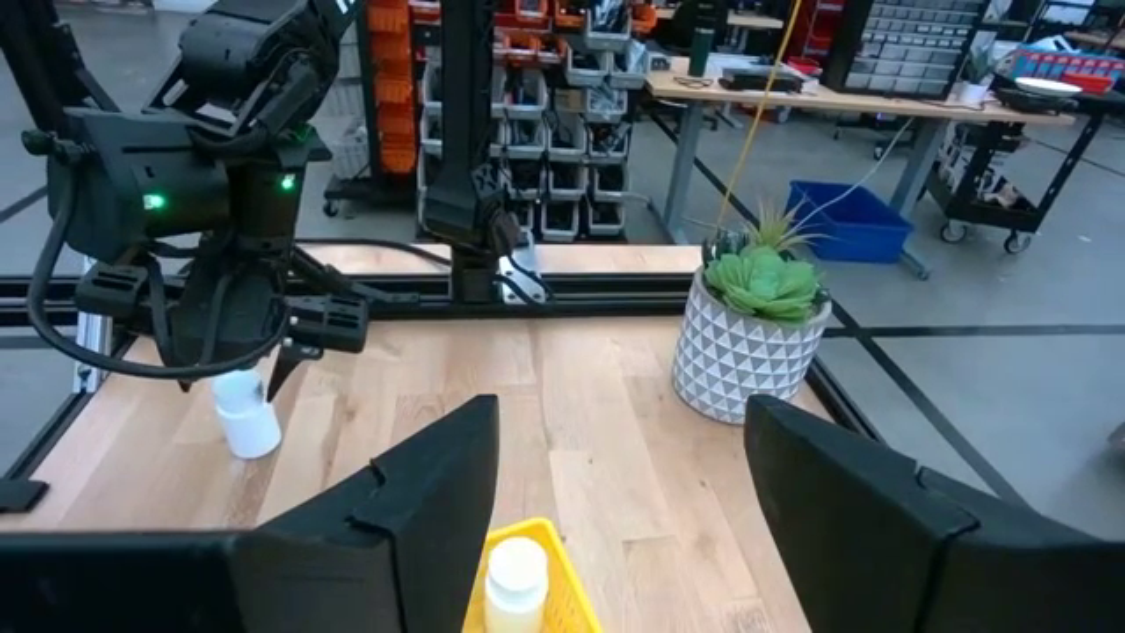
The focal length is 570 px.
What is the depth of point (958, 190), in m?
3.065
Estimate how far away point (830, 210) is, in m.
2.971
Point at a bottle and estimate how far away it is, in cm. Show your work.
Pixel: (517, 586)
Opposite edges: (486, 584), (547, 584)
Span in the image = 547 - 486 = 61 px
True span ≈ 3.6 cm
Distance = focal length × true span / span in the image = 570 × 3.6 / 61 = 33.6 cm
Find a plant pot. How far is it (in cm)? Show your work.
Pixel: (744, 354)
Opposite edges: (678, 337), (806, 369)
Span in the image = √((806 - 678)² + (369 - 337)²) = 132 px
True span ≈ 12.2 cm
Distance = focal length × true span / span in the image = 570 × 12.2 / 132 = 52.7 cm
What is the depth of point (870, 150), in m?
4.230
